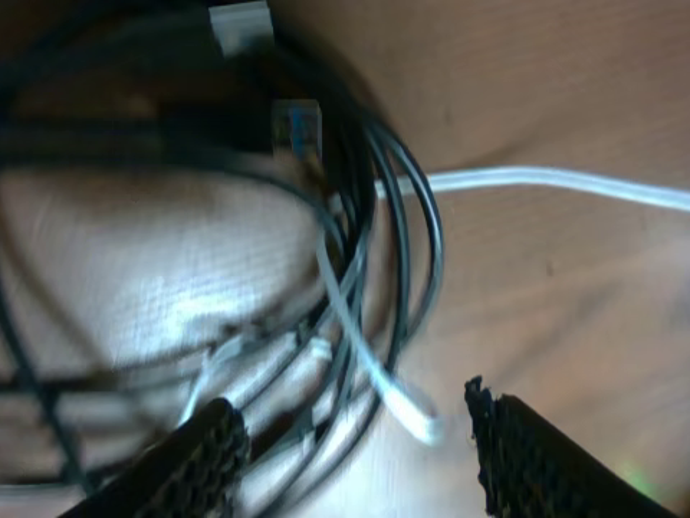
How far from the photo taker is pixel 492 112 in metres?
0.162

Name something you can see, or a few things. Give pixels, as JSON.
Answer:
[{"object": "black cord", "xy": [404, 238]}]

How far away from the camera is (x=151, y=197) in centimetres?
13.9

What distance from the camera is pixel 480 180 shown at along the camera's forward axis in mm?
169

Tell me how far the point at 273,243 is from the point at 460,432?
0.406 feet

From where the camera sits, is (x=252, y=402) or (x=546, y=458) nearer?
(x=546, y=458)

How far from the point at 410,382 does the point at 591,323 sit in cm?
9.2

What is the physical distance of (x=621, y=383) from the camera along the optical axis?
9.10 inches

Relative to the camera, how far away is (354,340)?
17.5 cm

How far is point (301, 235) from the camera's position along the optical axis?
0.156 metres

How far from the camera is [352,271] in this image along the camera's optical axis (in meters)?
0.165

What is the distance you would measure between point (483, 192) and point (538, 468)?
0.118m

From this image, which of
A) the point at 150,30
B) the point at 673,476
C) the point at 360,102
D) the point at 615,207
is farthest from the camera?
the point at 673,476

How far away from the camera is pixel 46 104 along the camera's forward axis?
0.408 ft

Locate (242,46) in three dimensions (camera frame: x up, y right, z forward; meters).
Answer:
(0.060, -0.029, 0.133)

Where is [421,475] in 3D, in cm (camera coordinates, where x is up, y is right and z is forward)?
(-9.8, 3.5, 20.9)

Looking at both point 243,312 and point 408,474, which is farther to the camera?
point 408,474

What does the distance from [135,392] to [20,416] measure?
3.3cm
